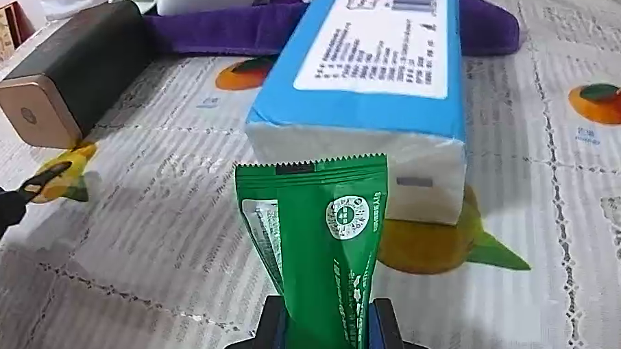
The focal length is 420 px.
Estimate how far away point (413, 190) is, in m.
0.173
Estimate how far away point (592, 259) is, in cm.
16.1
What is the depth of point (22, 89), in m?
0.236
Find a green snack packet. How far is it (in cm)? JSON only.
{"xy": [313, 220], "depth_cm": 13.5}
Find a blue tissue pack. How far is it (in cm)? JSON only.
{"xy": [367, 75], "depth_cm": 17.1}
